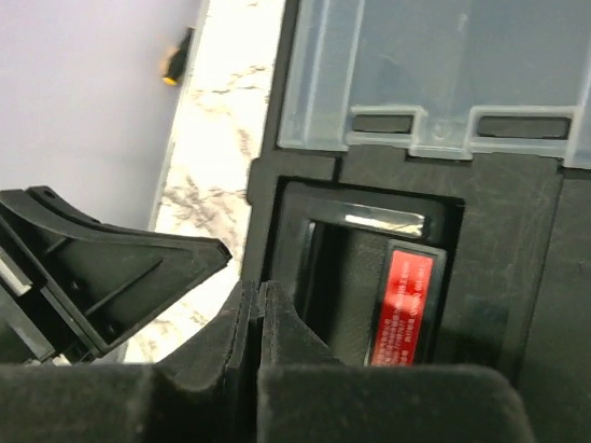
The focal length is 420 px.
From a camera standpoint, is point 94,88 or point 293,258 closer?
point 293,258

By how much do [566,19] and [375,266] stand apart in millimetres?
92

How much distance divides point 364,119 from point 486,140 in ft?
0.14

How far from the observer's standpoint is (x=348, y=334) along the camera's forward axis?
15.8 centimetres

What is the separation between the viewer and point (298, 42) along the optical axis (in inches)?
7.00

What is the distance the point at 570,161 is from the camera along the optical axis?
0.12 m

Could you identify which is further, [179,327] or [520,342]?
[179,327]

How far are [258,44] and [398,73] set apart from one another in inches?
14.54

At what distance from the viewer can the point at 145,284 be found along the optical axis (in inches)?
9.03

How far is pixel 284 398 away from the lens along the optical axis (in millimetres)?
32

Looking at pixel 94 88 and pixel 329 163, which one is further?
pixel 94 88

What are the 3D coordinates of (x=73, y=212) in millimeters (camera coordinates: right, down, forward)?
(-129, -5, 240)

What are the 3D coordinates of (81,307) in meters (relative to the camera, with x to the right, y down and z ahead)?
(-0.111, 0.045, 0.213)

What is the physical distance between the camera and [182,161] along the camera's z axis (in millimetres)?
550

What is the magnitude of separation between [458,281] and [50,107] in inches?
20.59

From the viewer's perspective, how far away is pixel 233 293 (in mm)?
125

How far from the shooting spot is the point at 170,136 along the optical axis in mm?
618

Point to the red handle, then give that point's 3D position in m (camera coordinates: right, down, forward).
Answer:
(404, 308), at (0.037, 0.029, 0.143)
